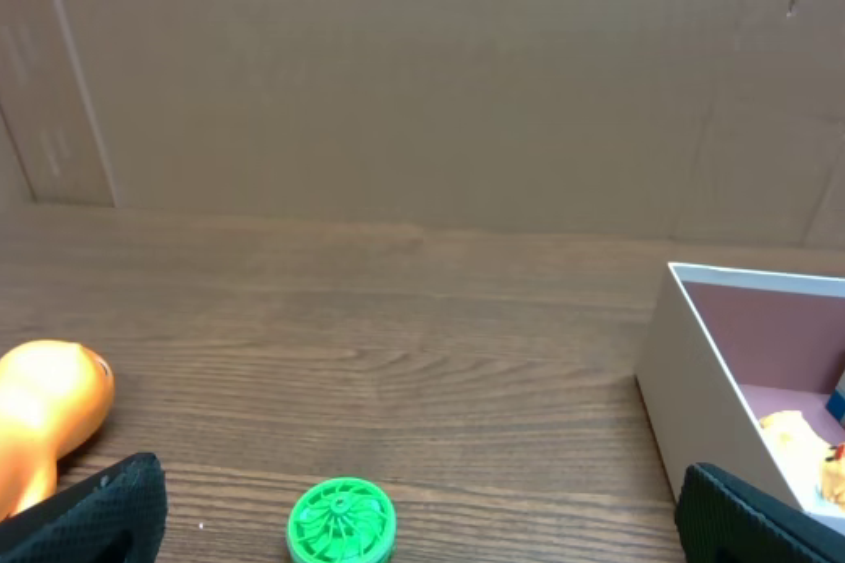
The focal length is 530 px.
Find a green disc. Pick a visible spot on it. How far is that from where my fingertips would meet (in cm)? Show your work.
Where the fingertips would meet: pixel (421, 479), depth ≈ 9.5 cm
Green disc: pixel (343, 526), depth ≈ 24.2 cm
Forward = object depth - fingertip depth = 24.2 - 9.5 = 14.7 cm
Right of the fingertips ≈ -3.8 cm
Down from the fingertips ≈ 7.4 cm
Straight-line distance = √(forward² + right² + down²) = √(14.7² + (-3.8)² + 7.4²) = 16.9 cm
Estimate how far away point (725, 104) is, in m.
0.521
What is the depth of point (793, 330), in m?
0.319
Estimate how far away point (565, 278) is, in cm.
51.1
